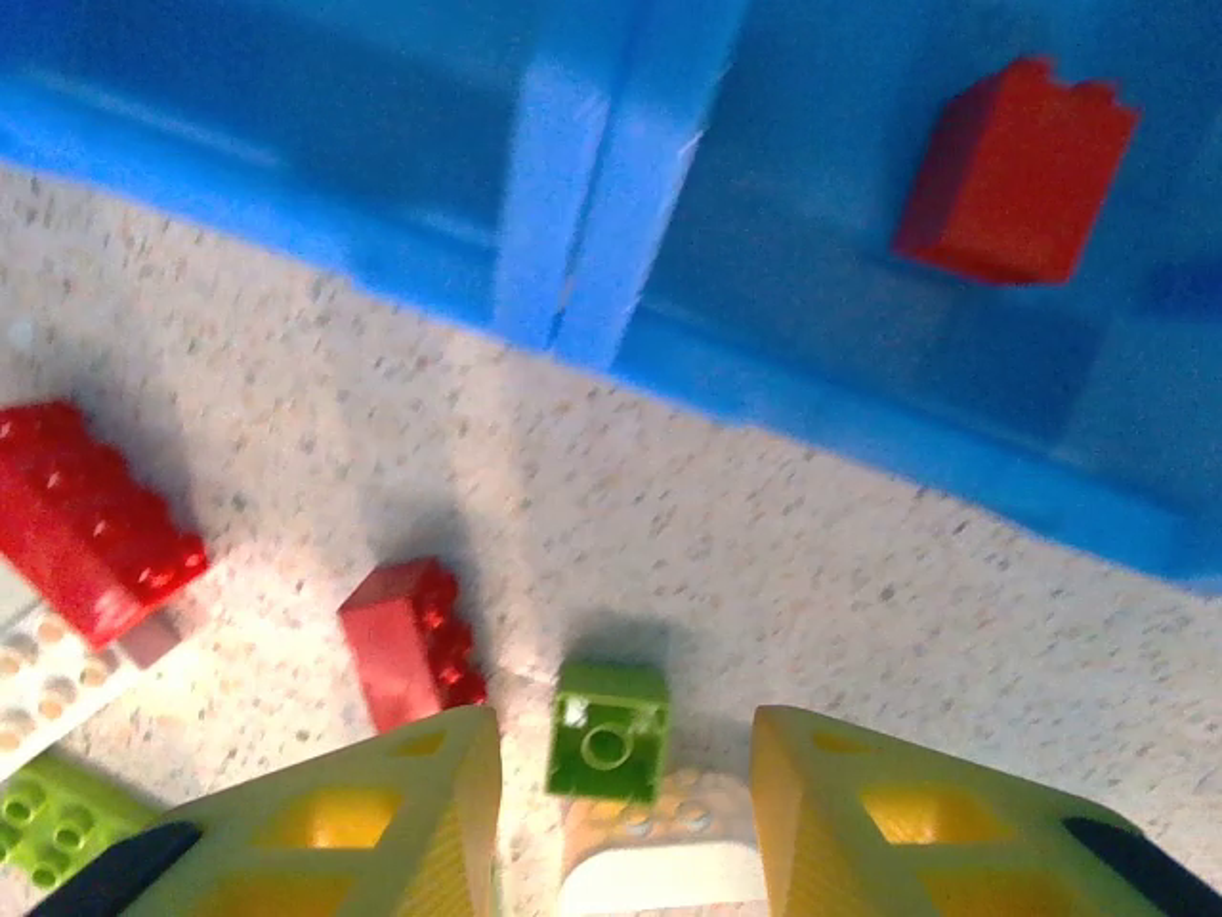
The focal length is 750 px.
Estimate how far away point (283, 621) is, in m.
0.22
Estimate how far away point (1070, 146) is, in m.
0.16
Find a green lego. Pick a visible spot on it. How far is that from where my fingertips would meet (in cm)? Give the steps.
Where the fingertips would meet: at (624, 744), depth ≈ 9.3 cm
Green lego: at (613, 707), depth ≈ 20.7 cm
Forward = object depth - fingertip depth = 20.7 - 9.3 = 11.4 cm
Right of the fingertips ≈ -0.1 cm
Down from the fingertips ≈ 3.2 cm
Total distance = √(forward² + right² + down²) = √(11.4² + (-0.1)² + 3.2²) = 11.8 cm
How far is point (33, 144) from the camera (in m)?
0.14
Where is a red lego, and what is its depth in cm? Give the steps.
Position in the image: (1024, 151)
Edges: (932, 140), (1098, 208)
Apparent size = √((1098 - 932)² + (208 - 140)²) = 179 px
Real size ≈ 4.1 cm
Depth = focal length · real size / apparent size = 750 · 4.1 / 179 = 17.2 cm
